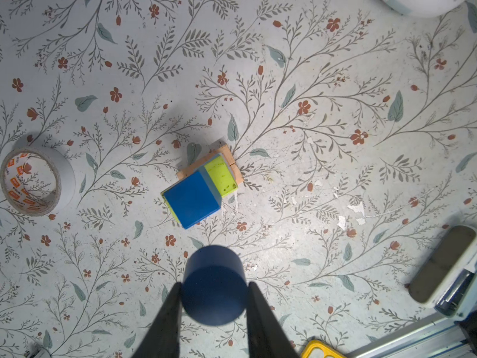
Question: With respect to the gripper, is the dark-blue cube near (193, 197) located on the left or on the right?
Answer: My answer: left.

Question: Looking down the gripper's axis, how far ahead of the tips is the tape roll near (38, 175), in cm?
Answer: It's 20.9 cm.

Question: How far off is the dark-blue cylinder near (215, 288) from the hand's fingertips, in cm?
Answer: It's 0.9 cm.

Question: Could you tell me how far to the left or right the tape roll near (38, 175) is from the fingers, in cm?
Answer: It's 25.7 cm left.

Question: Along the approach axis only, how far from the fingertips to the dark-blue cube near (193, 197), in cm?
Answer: Close to 5.8 cm.

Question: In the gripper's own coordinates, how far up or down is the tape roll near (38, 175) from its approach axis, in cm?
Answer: The gripper should go 4.1 cm down.

